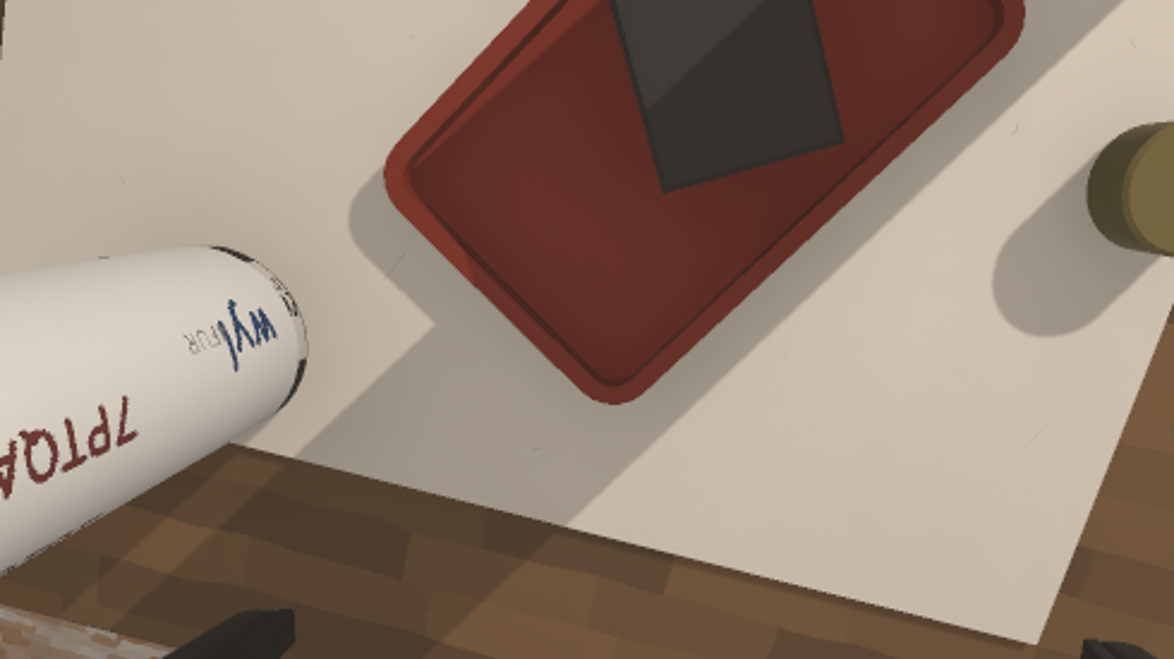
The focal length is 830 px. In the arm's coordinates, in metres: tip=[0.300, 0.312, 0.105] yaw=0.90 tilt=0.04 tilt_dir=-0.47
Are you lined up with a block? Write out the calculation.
Block: pixel (719, 46)
Going straight down, the gripper lands at: (691, 367)
Offset right in the image ≈ 0.004 m
Offset up in the image ≈ 0.081 m
Image right, in the arm's axes = (cos(yaw), sin(yaw)) = (cos(0.90), sin(0.90)) = (0.622, 0.783)
Image up, in the arm's axes = (-sin(yaw), cos(yaw)) = (-0.783, 0.622)
Move = offset right · image right + offset up · image up = 0.004 · (0.622, 0.783) + 0.081 · (-0.783, 0.622) = (-0.061, 0.054) m
New position = tip + move = (0.300, 0.312) + (-0.061, 0.054) = (0.239, 0.366) m
Length of the move = √((-0.061)² + 0.054²) = 0.081 m
Lined up (within 0.02 m)? 0.081 ≥ 0.02, so no
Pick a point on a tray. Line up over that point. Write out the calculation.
Tray: pixel (583, 178)
Going straight down, the gripper lands at: (691, 367)
Offset right in the image ≈ -0.031 m
Offset up in the image ≈ 0.052 m
Image right, in the arm's axes = (cos(yaw), sin(yaw)) = (cos(0.90), sin(0.90)) = (0.622, 0.783)
Image up, in the arm's axes = (-sin(yaw), cos(yaw)) = (-0.783, 0.622)
Move = offset right · image right + offset up · image up = -0.031 · (0.622, 0.783) + 0.052 · (-0.783, 0.622) = (-0.060, 0.008) m
New position = tip + move = (0.300, 0.312) + (-0.060, 0.008) = (0.240, 0.320) m
Length of the move = √((-0.060)² + 0.008²) = 0.061 m
Lined up already (within 0.02 m)? 0.061 ≥ 0.02, so no
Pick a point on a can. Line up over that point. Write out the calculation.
Can: pixel (85, 396)
Going straight down, the gripper lands at: (691, 367)
Offset right in the image ≈ -0.108 m
Offset up in the image ≈ 0.012 m (as if seen from straight overhead; perspective puts the point's pixel below the landing spot)
Image right, in the arm's axes = (cos(yaw), sin(yaw)) = (cos(0.90), sin(0.90)) = (0.622, 0.783)
Image up, in the arm's axes = (-sin(yaw), cos(yaw)) = (-0.783, 0.622)
Move = offset right · image right + offset up · image up = -0.108 · (0.622, 0.783) + 0.012 · (-0.783, 0.622) = (-0.077, -0.077) m
New position = tip + move = (0.300, 0.312) + (-0.077, -0.077) = (0.223, 0.235) m
Length of the move = √((-0.077)² + (-0.077)²) = 0.109 m
Lined up already (within 0.02 m)? 0.109 ≥ 0.02, so no
